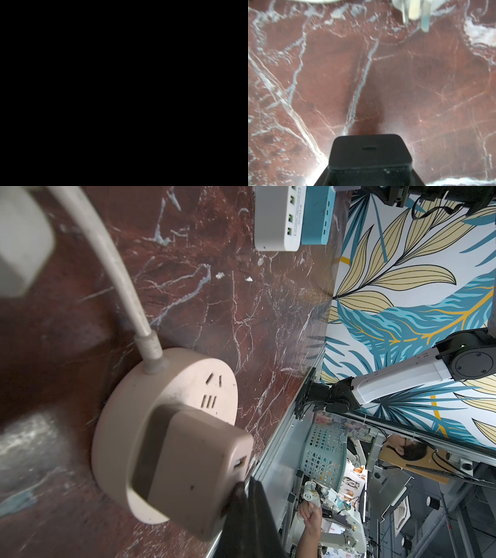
left or right of the jaws: the loose white plug at (418, 2)
Tell me briefly. Right!
Where along the depth axis is the loose white plug at (418, 2), counting from the camera, in centimeters? Tell me briefly. Looks like 7.6 centimetres.
